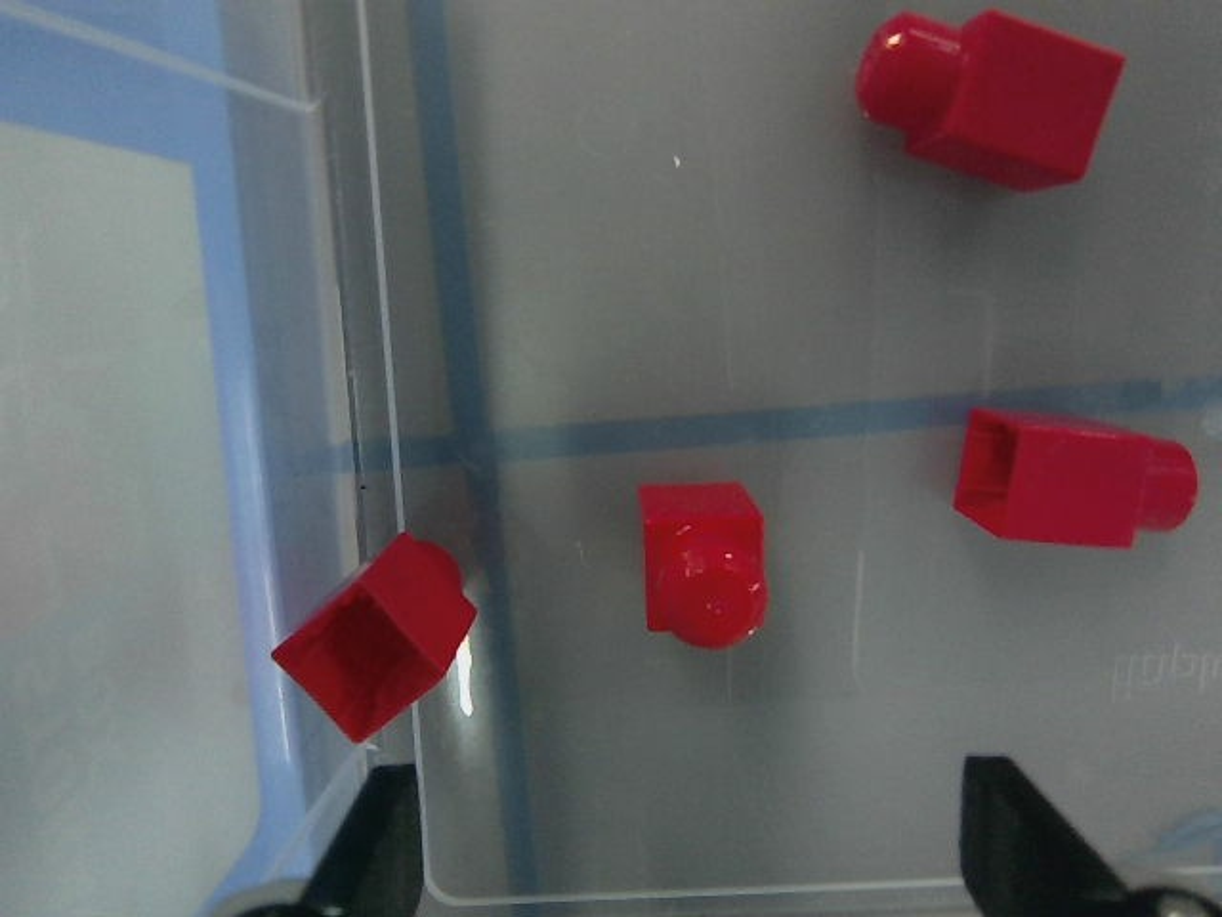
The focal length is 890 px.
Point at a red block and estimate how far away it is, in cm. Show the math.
Position in the image: (999, 100)
Edge pixels: (866, 53), (1098, 131)
Size in the image = √((1098 − 866)² + (131 − 53)²) = 245 px
True size ≈ 5.9 cm
Distance = focal length × true size / size in the image = 890 × 5.9 / 245 = 21.4 cm
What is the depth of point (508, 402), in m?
0.261
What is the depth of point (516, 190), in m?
0.249
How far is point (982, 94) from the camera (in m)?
0.213
